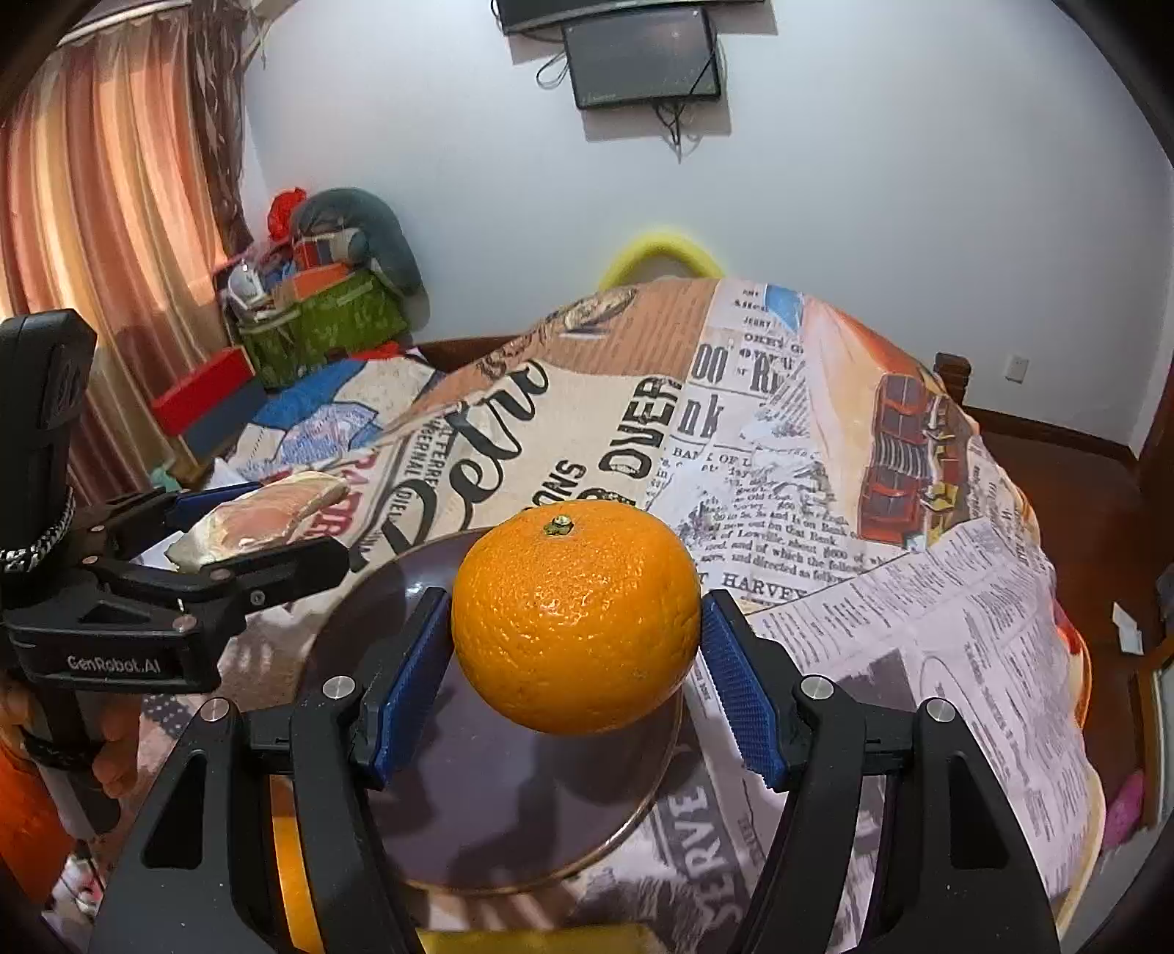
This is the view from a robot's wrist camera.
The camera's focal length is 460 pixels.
- If someone looks at a mirrored copy of this photo, which side, left or right, should they search for the newspaper-print cloth at (821, 478)?
- Left
- Which half of the photo could be discarded by mistake without losing the part of the newspaper-print cloth at (821, 478), left or right?
- Left
